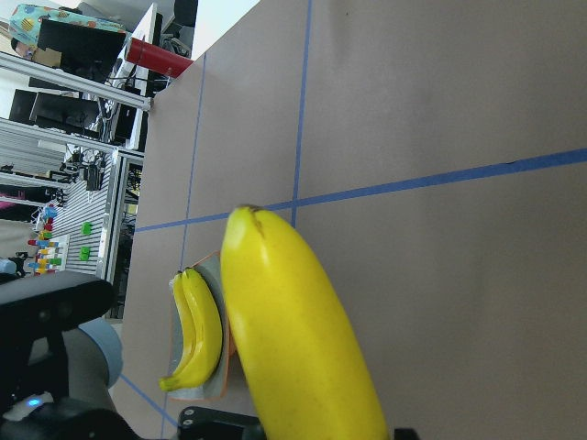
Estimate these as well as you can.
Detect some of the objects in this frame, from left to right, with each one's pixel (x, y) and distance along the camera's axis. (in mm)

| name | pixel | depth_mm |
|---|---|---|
| green block | [83, 255] | 1901 |
| red cylinder | [154, 58] | 1128 |

